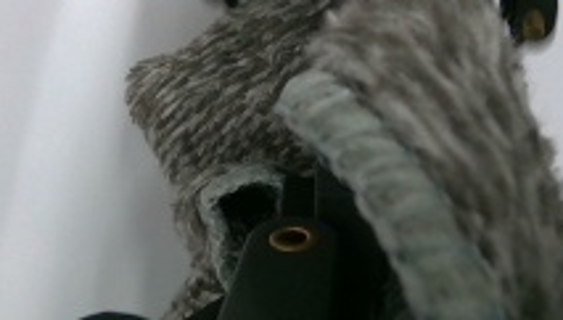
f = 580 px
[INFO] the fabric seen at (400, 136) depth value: 7cm
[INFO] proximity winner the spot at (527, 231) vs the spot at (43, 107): The spot at (527, 231)
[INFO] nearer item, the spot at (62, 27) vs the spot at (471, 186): The spot at (471, 186)
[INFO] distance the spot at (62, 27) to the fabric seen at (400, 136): 17cm
